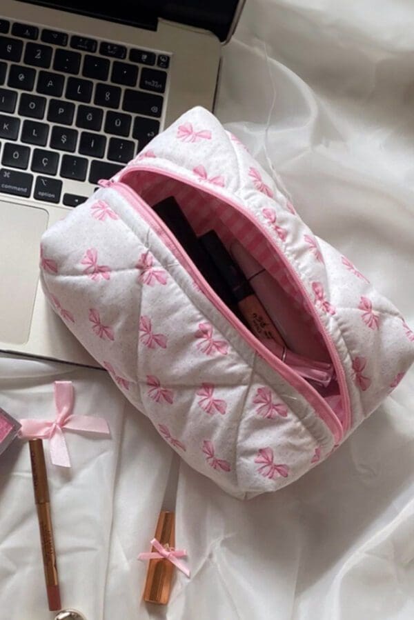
Before I do anything, I need to know how wide the rose gold cosmetic tube at pixel (44,522) is. (Unit: centimetres) Tell me briefly.

It measures about 0.8 centimeters.

Find the distance between the rose gold cosmetic tube at pixel (44,522) and the camera. (Unit: centimetres) Tell me briefly.

Close to 75.8 centimeters.

So how long's the black keyboard key at pixel (142,103) in centimetres? Tell me briefly.

It comes to about 2.7 centimeters.

